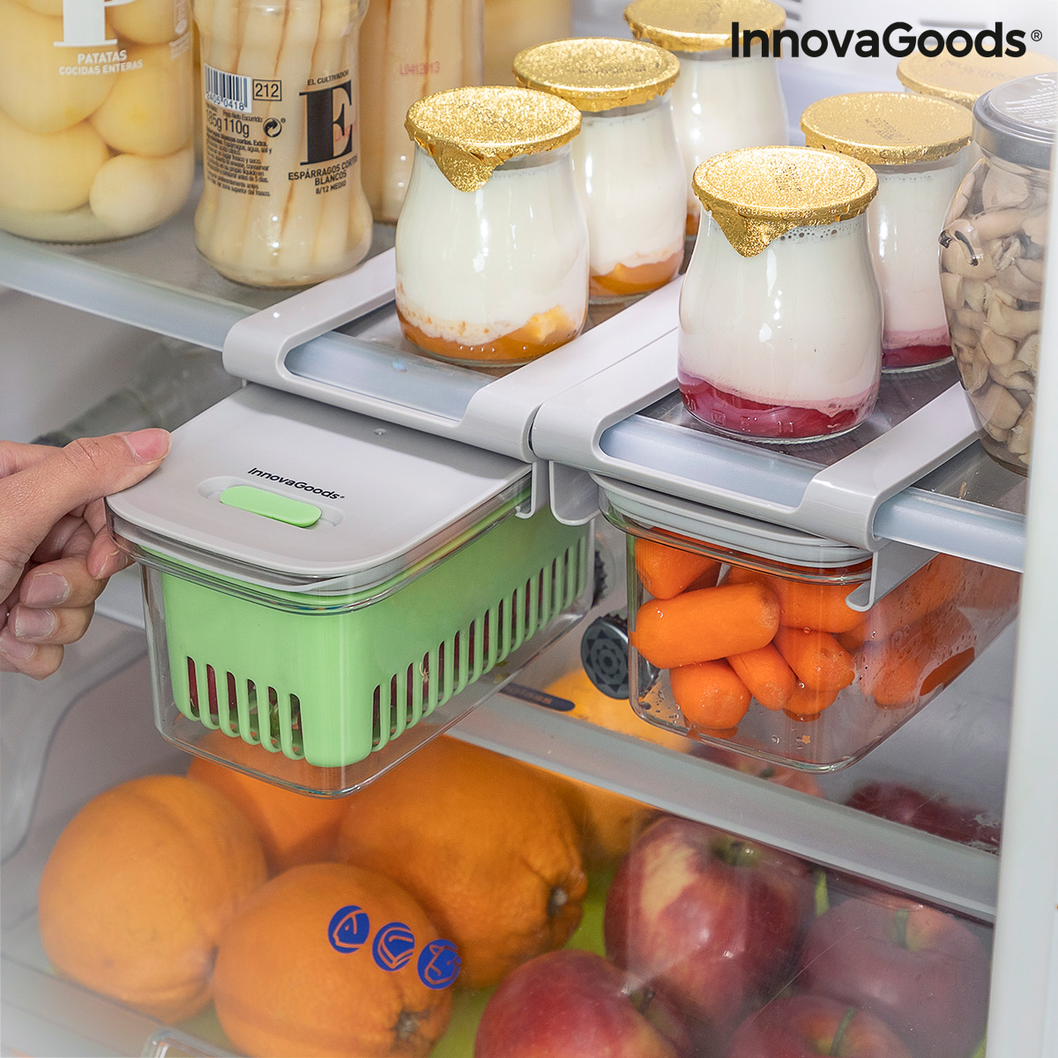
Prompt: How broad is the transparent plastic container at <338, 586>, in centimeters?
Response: 12

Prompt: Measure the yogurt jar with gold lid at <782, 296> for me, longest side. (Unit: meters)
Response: 0.09

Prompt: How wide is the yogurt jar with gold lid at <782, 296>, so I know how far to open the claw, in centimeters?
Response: 6

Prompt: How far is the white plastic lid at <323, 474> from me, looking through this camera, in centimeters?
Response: 69

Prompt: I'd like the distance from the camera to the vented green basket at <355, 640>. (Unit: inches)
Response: 26

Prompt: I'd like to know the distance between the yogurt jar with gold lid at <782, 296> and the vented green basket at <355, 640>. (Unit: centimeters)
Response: 16

